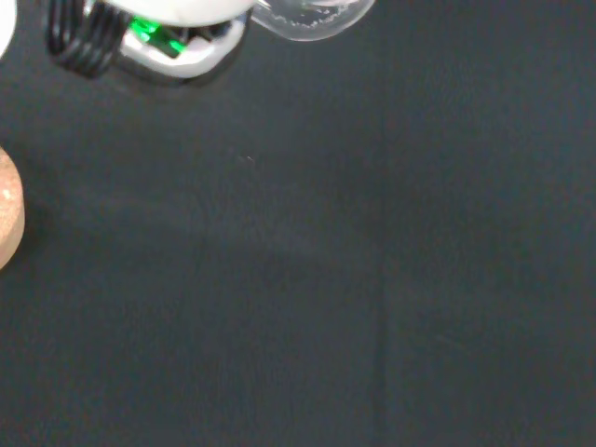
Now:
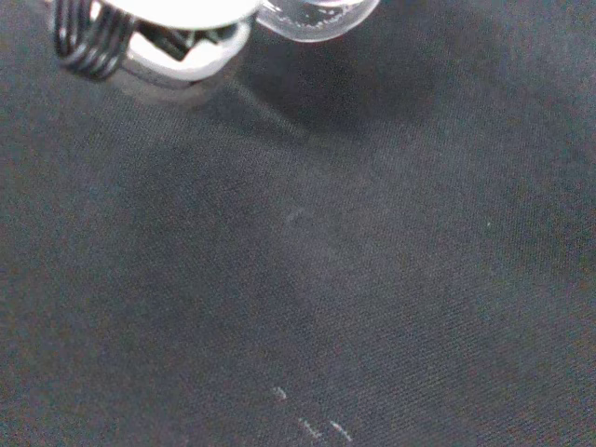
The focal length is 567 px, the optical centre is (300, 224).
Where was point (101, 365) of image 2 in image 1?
[173, 136]
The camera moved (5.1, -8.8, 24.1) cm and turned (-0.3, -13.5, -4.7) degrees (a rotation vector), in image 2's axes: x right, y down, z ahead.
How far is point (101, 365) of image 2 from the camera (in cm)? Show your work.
In image 1: (173, 136)
Lens distortion: small
With the camera's turn undone = (173, 136) rotated by (0.3, 13.5, 4.7) degrees = (316, 131)
Disparity in y = 131 - 365 = -234 px
Pixels from centre = 131 - 224 = -93 px
Depth = (focal length * move down - pixels from centre * move ahead) / disparity = (567 * (-8.8) - (-93) * 24.1) / (-234) = (-4989.6 - (-2241.3)) / (-234) = -2748.3 / (-234) = 11.7 cm
